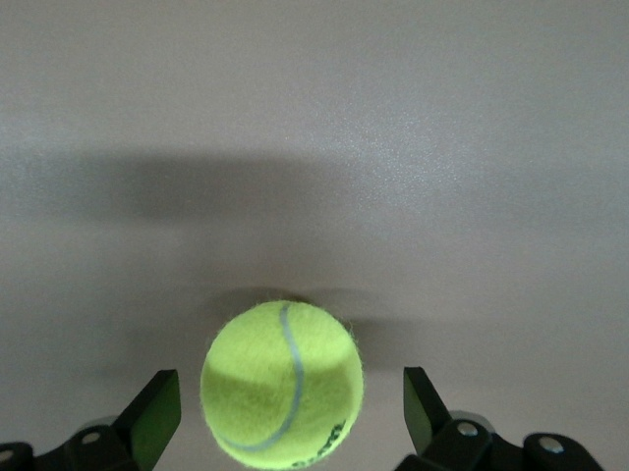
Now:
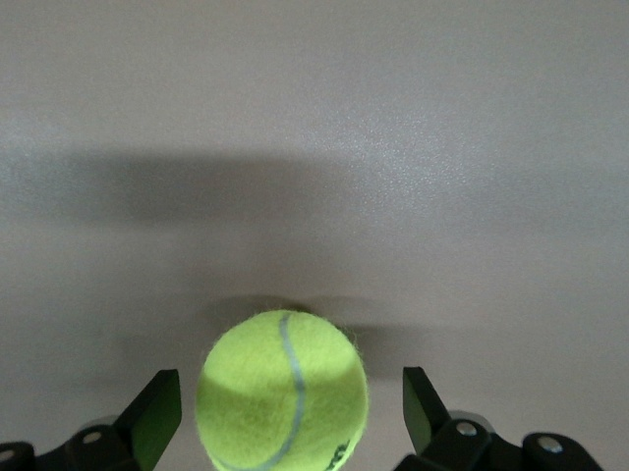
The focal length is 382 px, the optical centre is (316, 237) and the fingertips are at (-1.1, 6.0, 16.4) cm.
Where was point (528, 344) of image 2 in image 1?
[518, 335]
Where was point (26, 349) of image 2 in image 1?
[38, 339]
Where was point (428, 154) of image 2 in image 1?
[421, 153]
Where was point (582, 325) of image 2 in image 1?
[568, 316]
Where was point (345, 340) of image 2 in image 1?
[341, 328]
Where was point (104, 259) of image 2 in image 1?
[113, 253]
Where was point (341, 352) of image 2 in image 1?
[338, 339]
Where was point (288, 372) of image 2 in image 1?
[288, 356]
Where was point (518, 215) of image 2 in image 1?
[506, 211]
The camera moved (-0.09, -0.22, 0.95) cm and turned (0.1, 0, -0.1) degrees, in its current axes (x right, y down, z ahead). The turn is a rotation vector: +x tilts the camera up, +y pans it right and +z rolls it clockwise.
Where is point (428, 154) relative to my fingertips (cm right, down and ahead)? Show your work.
Match in image 1: (421, 153)
Lens distortion: small
With the camera's turn undone = (421, 153) rotated by (-0.1, 0, 0.1) degrees = (421, 154)
Shift in x = 421 - 428 = -7 px, too small to triangulate
Estimated depth ~ 17.2 cm
Right of the camera = (x - centre x) * depth / focal length = (428 - 316) * 17.2 / 382 = 5.0 cm
Down from the camera = (y - centre y) * depth / focal length = (154 - 237) * 17.2 / 382 = -3.7 cm
From the fingertips = (right, down, depth) - fingertips = (5.0, -3.7, 17.2) - (-1.1, 6.0, 16.4) = (6.1, -9.7, 0.8) cm
If I closed now, would that point be between the fingertips? no
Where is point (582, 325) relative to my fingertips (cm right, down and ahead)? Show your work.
Match in image 1: (568, 316)
Lens distortion: small
With the camera's turn undone = (568, 316) rotated by (-0.1, 0, 0.1) degrees = (568, 317)
Shift in x = 568 - 582 = -14 px
Pixels from centre = 568 - 316 = 252 px
Depth = (focal length * move right - pixels from centre * move ahead) / shift = (382 * (-0.09) - 252 * 0.95) / (-14) = (-34.38 - 239.4) / (-14) = -273.78 / (-14) = 19.6 cm
Right of the camera ~ 13.8 cm
Down from the camera ~ 4.6 cm
From the fingertips = (right, down, depth) - fingertips = (13.8, 4.6, 19.6) - (-1.1, 6.0, 16.4) = (14.9, -1.4, 3.2) cm
If I closed now, would that point be between the fingertips? no
